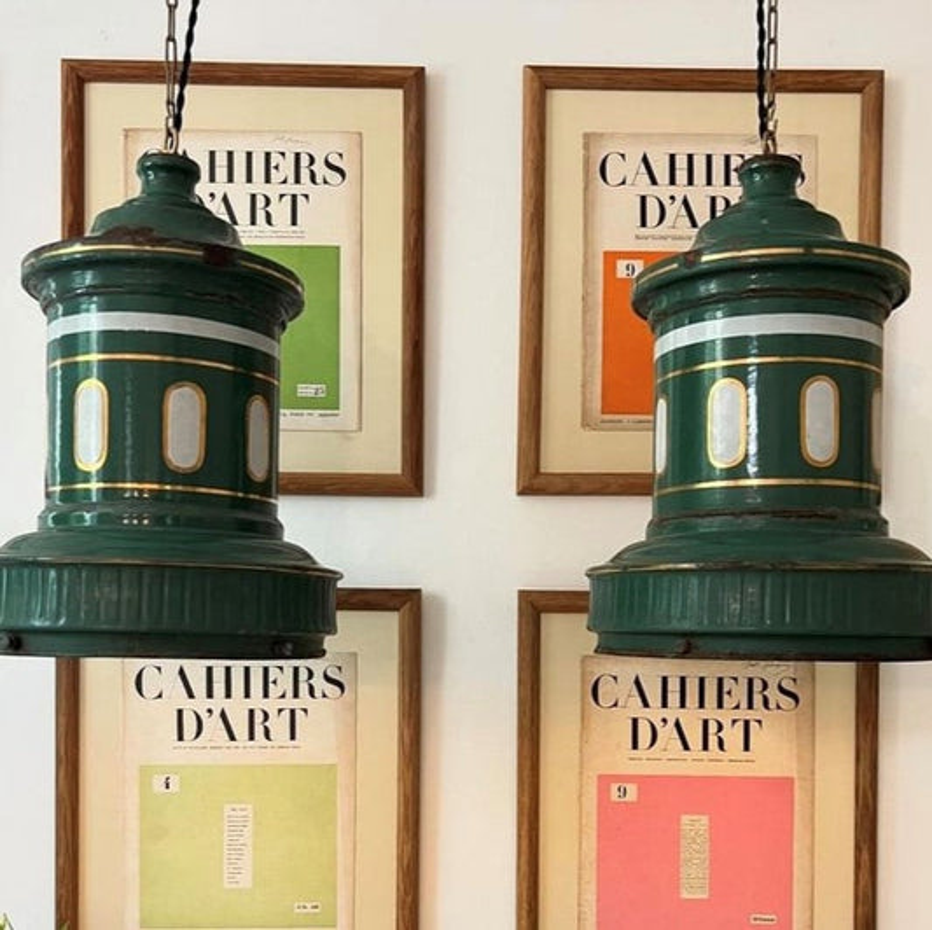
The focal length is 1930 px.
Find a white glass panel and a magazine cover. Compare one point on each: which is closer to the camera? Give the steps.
White glass panel: at (90, 425), depth ≈ 166.2 cm
Magazine cover: at (303, 238), depth ≈ 205.8 cm
Comparison: 166.2 < 205.8
Closer to the camera: white glass panel
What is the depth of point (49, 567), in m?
1.62
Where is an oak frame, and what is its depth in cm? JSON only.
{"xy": [408, 224], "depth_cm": 204.9}
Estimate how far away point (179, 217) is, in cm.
168.6
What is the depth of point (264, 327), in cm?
171.5
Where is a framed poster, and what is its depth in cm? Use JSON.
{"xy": [306, 221], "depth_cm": 205.8}
